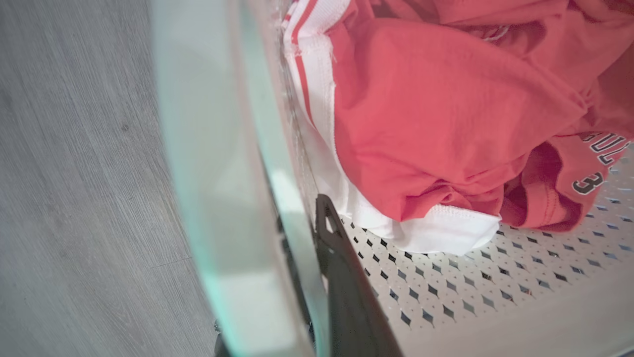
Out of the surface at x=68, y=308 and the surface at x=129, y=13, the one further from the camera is the surface at x=68, y=308.
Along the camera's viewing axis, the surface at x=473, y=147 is 0.132 m out.
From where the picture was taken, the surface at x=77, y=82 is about 0.336 m away.
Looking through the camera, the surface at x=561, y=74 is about 0.122 m away.
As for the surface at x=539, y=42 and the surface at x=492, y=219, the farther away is the surface at x=492, y=219.
